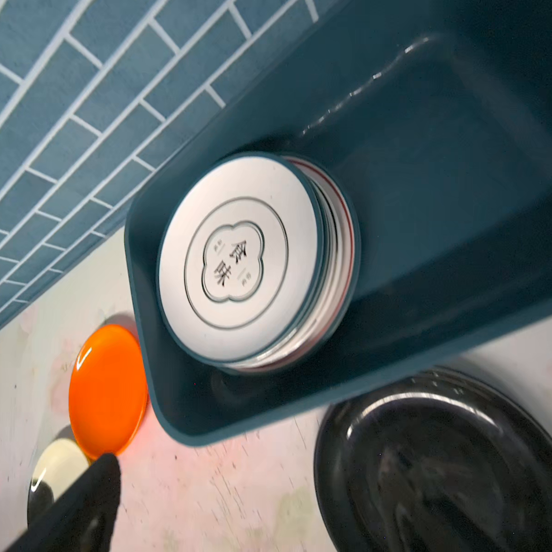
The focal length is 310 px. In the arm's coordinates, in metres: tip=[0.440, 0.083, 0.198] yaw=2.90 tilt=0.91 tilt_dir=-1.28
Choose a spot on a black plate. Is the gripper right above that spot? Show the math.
Black plate: pixel (450, 468)
Where the gripper would land: (366, 418)
Error right in the image ≈ 0.048 m
Error up in the image ≈ -0.028 m
Image right, in the arm's axes = (cos(yaw), sin(yaw)) = (cos(2.90), sin(2.90)) = (-0.971, 0.239)
Image up, in the arm's axes = (-sin(yaw), cos(yaw)) = (-0.239, -0.971)
Move = error right * image right + error up * image up = 0.048 * (-0.971, 0.239) + (-0.028) * (-0.239, -0.971) = (-0.040, 0.039) m
Goal = tip + move = (0.440, 0.083) + (-0.040, 0.039) = (0.400, 0.122) m
Length of the move = sqrt((-0.040)^2 + 0.039^2) = 0.056 m
Lined up (within 0.02 m)? 0.056 >= 0.02, so no
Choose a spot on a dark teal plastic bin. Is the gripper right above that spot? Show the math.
Dark teal plastic bin: pixel (465, 191)
Where the gripper would land: (366, 418)
Error right in the image ≈ 0.086 m
Error up in the image ≈ 0.152 m
Image right, in the arm's axes = (cos(yaw), sin(yaw)) = (cos(2.90), sin(2.90)) = (-0.971, 0.239)
Image up, in the arm's axes = (-sin(yaw), cos(yaw)) = (-0.239, -0.971)
Move = error right * image right + error up * image up = 0.086 * (-0.971, 0.239) + 0.152 * (-0.239, -0.971) = (-0.120, -0.127) m
Goal = tip + move = (0.440, 0.083) + (-0.120, -0.127) = (0.320, -0.044) m
Length of the move = sqrt((-0.120)^2 + (-0.127)^2) = 0.175 m
Lined up (within 0.02 m)? 0.175 >= 0.02, so no
